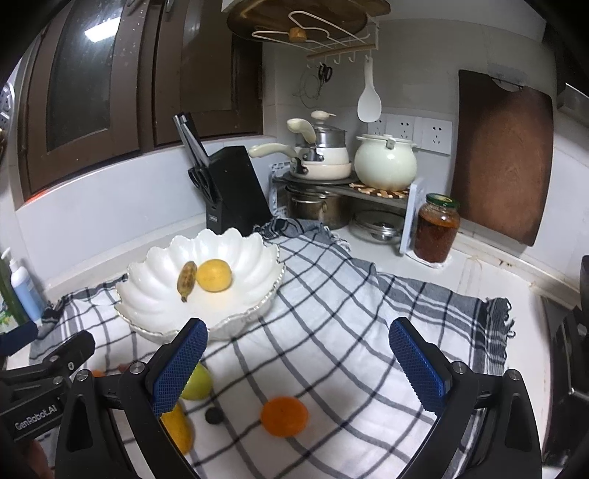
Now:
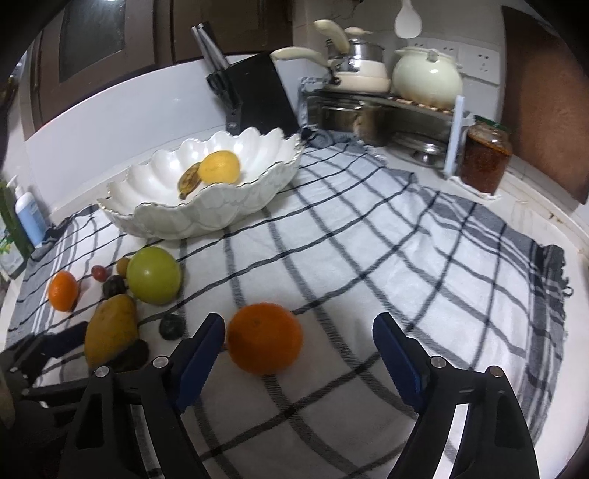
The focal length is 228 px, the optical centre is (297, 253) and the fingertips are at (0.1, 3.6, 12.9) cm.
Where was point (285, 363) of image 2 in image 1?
[299, 428]
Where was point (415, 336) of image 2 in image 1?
[377, 398]
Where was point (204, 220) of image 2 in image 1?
[219, 336]
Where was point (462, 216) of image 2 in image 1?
[414, 296]
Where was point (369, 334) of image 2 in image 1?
[347, 402]
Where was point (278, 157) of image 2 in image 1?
[261, 262]
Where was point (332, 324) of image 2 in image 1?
[322, 399]
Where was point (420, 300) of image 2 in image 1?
[379, 375]
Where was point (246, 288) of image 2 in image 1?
[259, 382]
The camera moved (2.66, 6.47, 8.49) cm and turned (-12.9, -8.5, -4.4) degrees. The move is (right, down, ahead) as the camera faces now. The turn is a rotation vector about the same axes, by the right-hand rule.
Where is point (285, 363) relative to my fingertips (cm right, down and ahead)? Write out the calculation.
In image 1: (299, 428)
Lens distortion: too large to triangulate
Estimated depth ≈ 11.6 cm
Right of the camera ≈ -0.7 cm
Down from the camera ≈ 6.1 cm
Offset = (right, down, depth) − fingertips = (-0.7, 6.1, 11.6) − (0.1, 3.6, 12.9) = (-0.8, 2.5, -1.3) cm
Between the fingers? no
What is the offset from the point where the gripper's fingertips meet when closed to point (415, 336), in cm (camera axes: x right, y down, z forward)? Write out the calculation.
In image 1: (377, 398)
Lens distortion: too large to triangulate
Estimated depth ≈ 14.2 cm
Right of the camera ≈ 8.6 cm
Down from the camera ≈ 6.0 cm
Offset = (right, down, depth) − fingertips = (8.6, 6.0, 14.2) − (0.1, 3.6, 12.9) = (8.5, 2.4, 1.3) cm
Between the fingers? no
